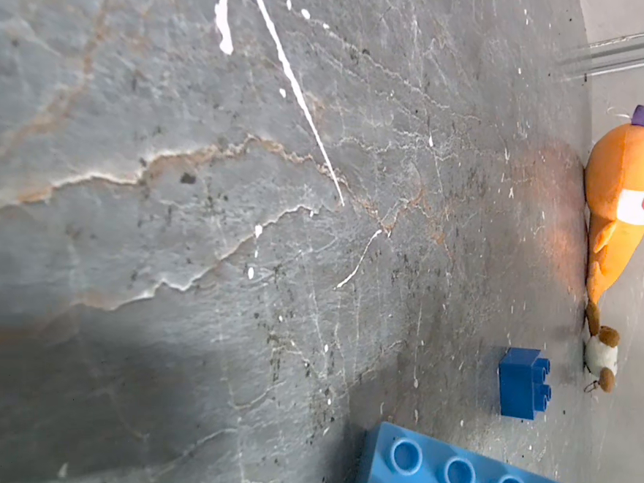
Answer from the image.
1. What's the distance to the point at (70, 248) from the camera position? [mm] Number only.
82
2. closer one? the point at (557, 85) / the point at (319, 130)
point at (319, 130)
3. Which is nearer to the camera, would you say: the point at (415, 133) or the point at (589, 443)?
point at (415, 133)
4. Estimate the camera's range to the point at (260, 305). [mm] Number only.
119
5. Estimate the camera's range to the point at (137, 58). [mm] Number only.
94
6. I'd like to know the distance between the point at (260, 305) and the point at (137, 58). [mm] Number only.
56
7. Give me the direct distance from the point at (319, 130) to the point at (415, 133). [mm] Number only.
68
